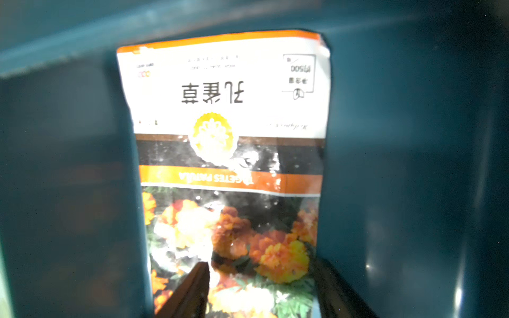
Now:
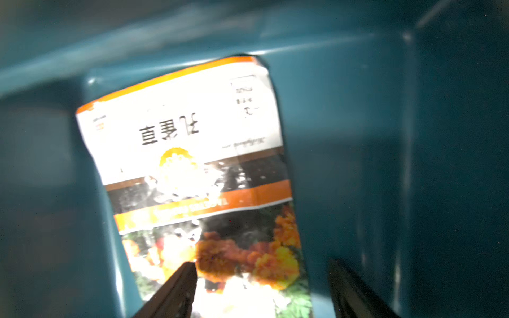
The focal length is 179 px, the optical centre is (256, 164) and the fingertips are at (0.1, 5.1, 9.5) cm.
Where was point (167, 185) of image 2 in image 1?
[198, 149]
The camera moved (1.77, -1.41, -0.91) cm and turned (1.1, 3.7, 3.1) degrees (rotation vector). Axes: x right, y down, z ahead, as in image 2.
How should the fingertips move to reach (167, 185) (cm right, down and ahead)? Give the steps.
Match in image 1: (198, 149)
Lens distortion: small
With the camera's turn undone = (198, 149) rotated by (-1.1, -3.7, -3.1) degrees = (184, 156)
Disparity in y = 156 - 185 = -29 px
Pixels from centre = 156 - 164 = -8 px
Depth = (focal length * move down - pixels from centre * move ahead) / disparity = (179 * (-1.41) - (-8) * (-0.91)) / (-29) = (-252.39 - 7.28) / (-29) = -259.67 / (-29) = 9.0 cm
Right of the camera = (x - centre x) * depth / focal length = (167 - 256) * 9.0 / 179 = -4.5 cm
Down from the camera = (y - centre y) * depth / focal length = (185 - 164) * 9.0 / 179 = 1.1 cm
Offset = (right, down, depth) - fingertips = (-4.5, 1.1, 9.0) - (0.1, 5.1, 9.5) = (-4.6, -4.0, -0.5) cm
Between the fingers? no
